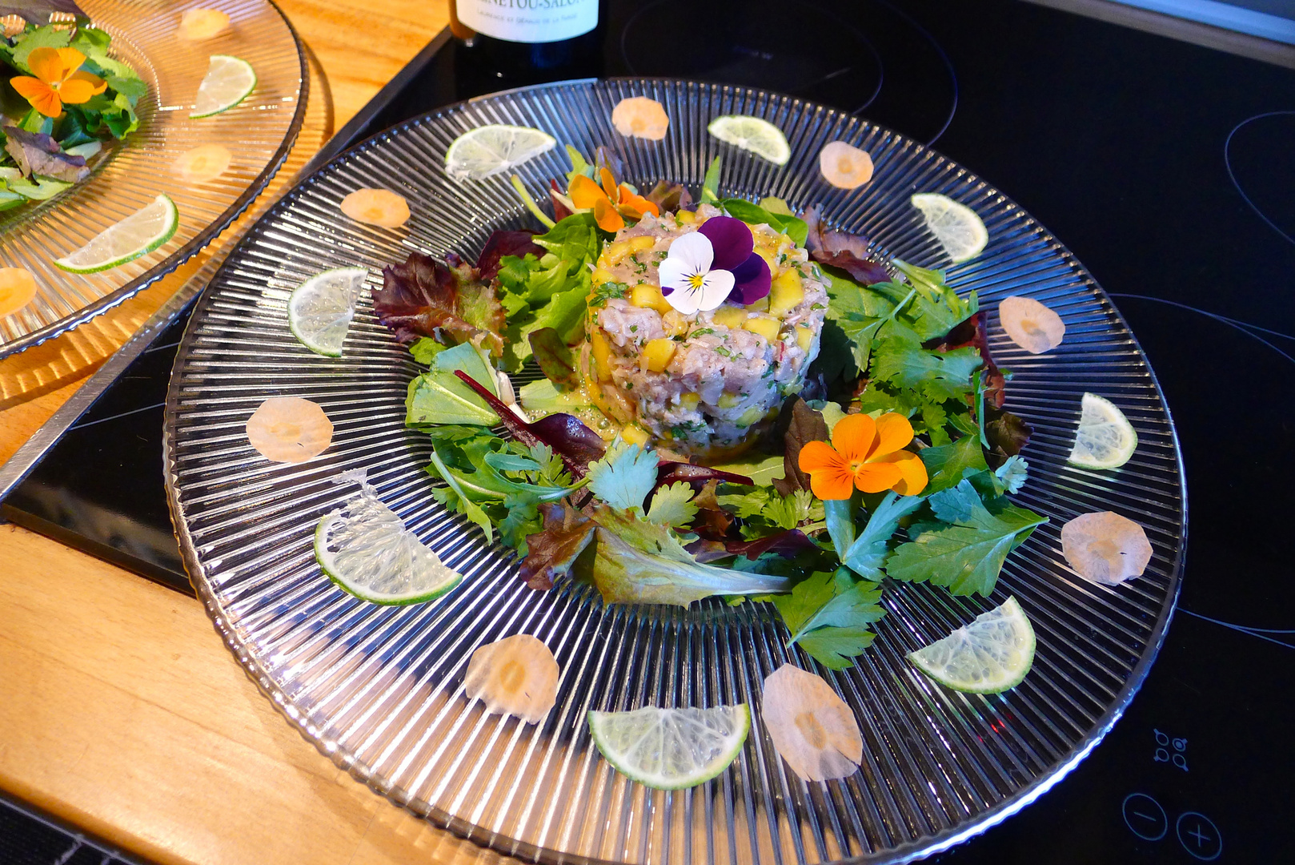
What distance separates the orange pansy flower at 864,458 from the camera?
roughly 28.1 centimetres
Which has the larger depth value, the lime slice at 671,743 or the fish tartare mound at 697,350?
the fish tartare mound
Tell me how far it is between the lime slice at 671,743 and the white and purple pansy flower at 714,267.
roughly 15.3 centimetres
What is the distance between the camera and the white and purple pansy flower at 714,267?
roughly 31.0 centimetres
